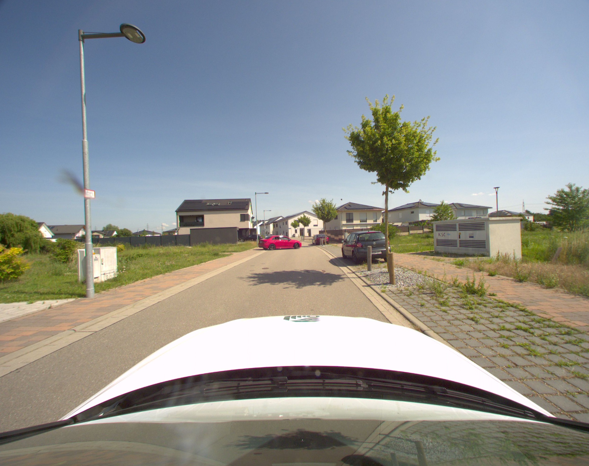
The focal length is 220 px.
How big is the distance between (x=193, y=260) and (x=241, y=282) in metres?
6.71

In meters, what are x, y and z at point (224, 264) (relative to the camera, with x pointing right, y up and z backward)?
(-3.65, -1.60, -10.91)

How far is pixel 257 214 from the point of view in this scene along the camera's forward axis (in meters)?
26.3

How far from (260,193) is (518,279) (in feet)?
77.8

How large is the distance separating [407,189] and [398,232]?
22.3 meters

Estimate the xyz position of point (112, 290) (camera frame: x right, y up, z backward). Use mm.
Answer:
(-5058, -1579, -5999)

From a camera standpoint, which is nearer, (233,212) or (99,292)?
(99,292)

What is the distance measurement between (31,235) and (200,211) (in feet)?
76.2

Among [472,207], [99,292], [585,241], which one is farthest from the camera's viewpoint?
[472,207]

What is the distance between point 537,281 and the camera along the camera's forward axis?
519 centimetres

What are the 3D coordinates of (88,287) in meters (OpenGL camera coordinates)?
(-5.16, -1.34, -5.40)

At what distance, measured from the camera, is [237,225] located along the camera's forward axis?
43226 millimetres

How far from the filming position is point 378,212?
48237mm

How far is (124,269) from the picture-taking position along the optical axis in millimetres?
8911

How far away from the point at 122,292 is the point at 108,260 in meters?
2.28

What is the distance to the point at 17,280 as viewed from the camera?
730cm

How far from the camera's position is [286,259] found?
13.1 m

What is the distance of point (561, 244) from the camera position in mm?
9745

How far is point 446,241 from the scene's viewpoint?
38.1 feet

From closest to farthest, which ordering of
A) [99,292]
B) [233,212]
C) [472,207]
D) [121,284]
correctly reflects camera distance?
[99,292]
[121,284]
[233,212]
[472,207]

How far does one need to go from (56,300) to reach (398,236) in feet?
92.9

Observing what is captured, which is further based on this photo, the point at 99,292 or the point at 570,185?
the point at 570,185

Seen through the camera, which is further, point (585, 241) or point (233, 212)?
point (233, 212)
